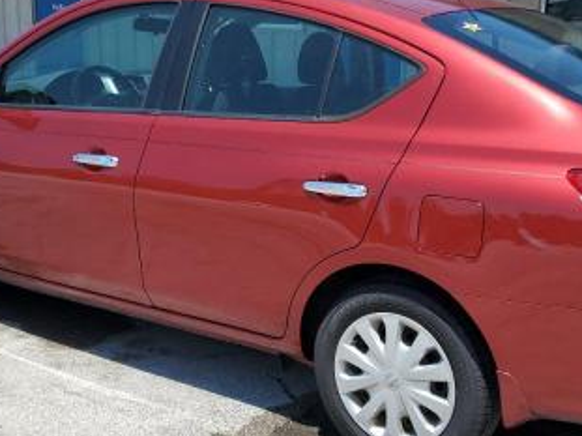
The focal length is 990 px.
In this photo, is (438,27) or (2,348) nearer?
(438,27)

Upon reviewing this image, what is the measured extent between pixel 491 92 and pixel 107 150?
64.3 inches

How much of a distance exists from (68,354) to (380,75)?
2047 mm

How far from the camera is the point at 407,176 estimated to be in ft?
10.5

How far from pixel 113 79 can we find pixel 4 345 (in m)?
1.38

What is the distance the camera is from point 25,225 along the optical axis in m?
4.43

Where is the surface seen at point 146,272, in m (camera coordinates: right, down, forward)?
(-0.58, 0.22, 4.01)

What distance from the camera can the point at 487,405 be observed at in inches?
125

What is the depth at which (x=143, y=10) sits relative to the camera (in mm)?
4110

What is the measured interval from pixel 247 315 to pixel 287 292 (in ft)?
0.78

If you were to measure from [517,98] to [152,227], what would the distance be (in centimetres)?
155

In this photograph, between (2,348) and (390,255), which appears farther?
(2,348)

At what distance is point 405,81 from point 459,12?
0.50 metres

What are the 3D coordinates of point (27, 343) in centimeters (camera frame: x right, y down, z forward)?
(-124, 59, 466)

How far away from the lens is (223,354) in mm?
4560

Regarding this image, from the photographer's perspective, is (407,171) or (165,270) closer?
(407,171)

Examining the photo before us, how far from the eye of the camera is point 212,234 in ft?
12.3

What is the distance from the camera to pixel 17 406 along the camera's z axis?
3962 mm

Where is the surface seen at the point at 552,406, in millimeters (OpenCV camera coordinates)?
(811, 585, 3055)

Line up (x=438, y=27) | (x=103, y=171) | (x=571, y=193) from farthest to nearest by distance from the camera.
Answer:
(x=103, y=171) → (x=438, y=27) → (x=571, y=193)

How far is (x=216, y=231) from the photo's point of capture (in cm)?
373

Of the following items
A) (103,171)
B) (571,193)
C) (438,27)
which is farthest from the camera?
(103,171)

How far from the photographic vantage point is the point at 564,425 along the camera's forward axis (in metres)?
3.83
